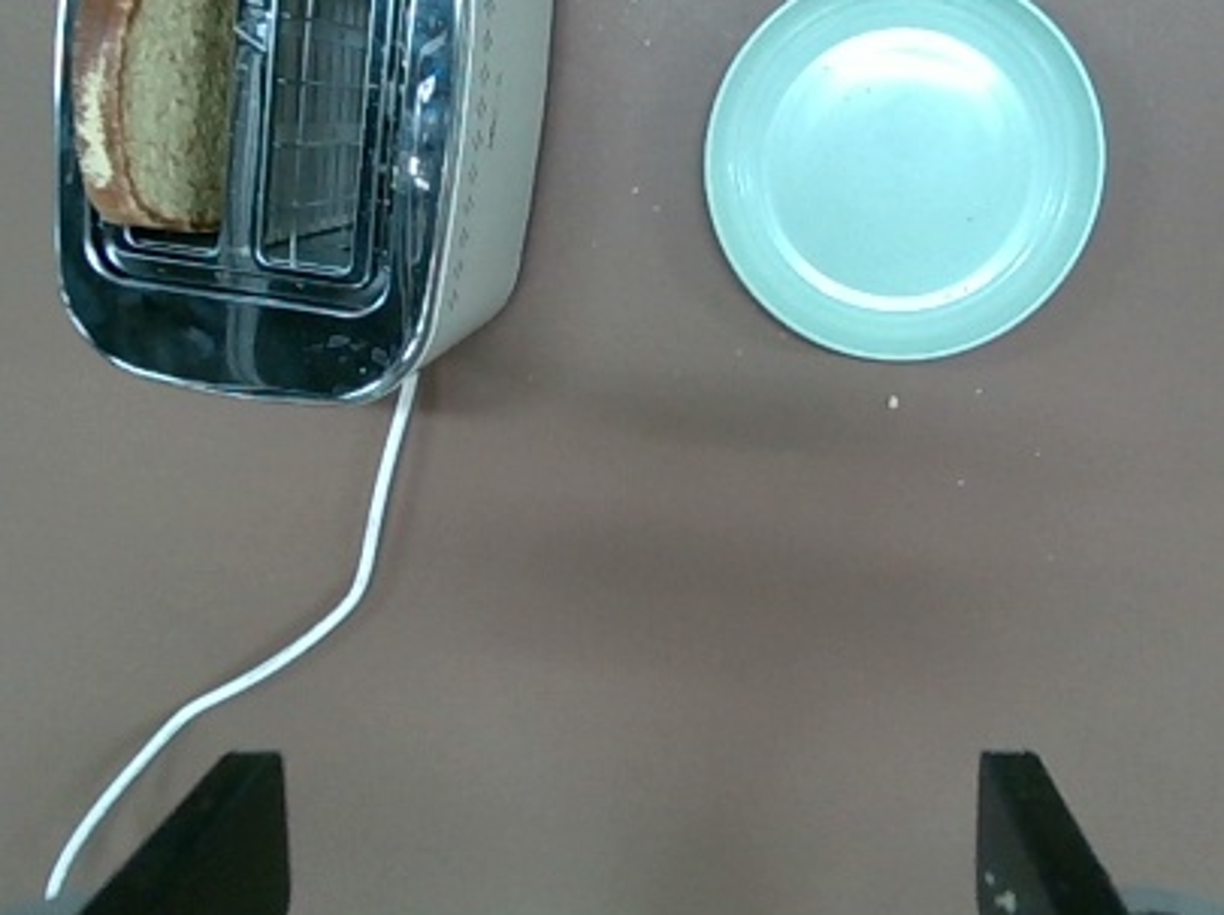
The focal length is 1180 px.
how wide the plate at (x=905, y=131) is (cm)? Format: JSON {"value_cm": 19.8}
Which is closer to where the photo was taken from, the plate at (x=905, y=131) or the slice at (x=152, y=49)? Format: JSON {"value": "slice"}
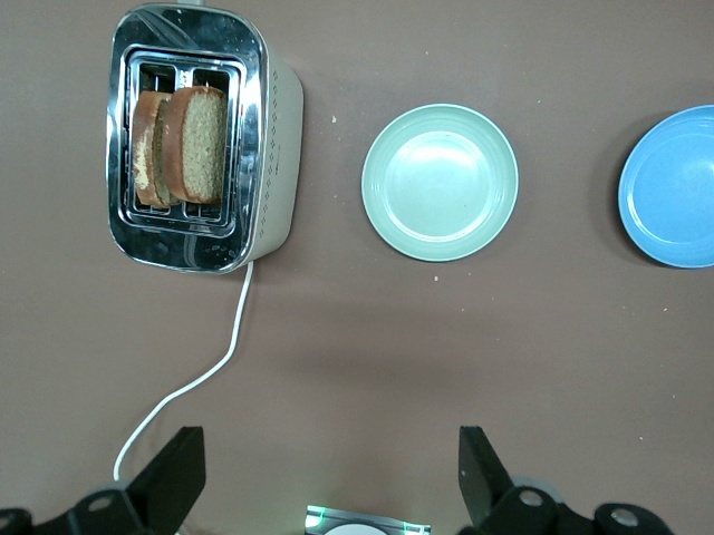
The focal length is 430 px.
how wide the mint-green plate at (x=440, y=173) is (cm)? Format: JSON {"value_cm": 19.8}
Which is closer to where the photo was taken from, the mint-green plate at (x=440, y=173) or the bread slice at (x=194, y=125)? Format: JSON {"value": "bread slice"}
